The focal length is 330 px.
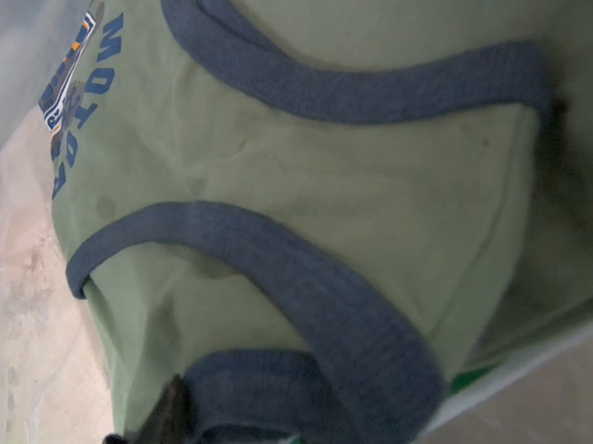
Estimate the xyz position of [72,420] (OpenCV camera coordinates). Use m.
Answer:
(-0.156, 0.129, 0.209)

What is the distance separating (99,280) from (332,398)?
0.129m

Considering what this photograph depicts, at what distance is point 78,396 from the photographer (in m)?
0.209

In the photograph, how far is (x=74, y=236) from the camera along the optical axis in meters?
0.178

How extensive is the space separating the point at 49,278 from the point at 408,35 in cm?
30.2

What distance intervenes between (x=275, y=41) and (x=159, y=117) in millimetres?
69

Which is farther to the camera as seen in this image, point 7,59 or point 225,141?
point 7,59

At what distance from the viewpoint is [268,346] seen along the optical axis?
0.096 metres

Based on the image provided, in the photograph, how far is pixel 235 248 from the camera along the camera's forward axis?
0.353 feet

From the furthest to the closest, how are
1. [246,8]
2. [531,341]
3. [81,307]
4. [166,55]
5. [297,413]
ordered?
[81,307]
[166,55]
[246,8]
[531,341]
[297,413]

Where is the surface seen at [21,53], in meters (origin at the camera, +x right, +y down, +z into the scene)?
(-0.400, -0.229, 0.408)

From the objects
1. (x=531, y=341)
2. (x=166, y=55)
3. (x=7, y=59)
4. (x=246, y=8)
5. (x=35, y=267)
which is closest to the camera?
(x=531, y=341)

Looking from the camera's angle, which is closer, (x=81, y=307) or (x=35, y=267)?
(x=81, y=307)

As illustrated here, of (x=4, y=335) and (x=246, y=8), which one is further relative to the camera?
(x=4, y=335)

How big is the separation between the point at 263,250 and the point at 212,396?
0.135ft

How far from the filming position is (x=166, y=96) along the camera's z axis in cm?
14.9

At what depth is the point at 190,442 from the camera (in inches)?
3.22

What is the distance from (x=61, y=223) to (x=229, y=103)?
0.489ft

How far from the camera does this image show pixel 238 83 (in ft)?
0.399

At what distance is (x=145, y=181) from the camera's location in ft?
0.493

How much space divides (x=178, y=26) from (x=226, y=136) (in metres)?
0.069

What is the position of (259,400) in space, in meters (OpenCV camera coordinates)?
(-0.010, 0.043, 0.087)

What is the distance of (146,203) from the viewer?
0.145 meters
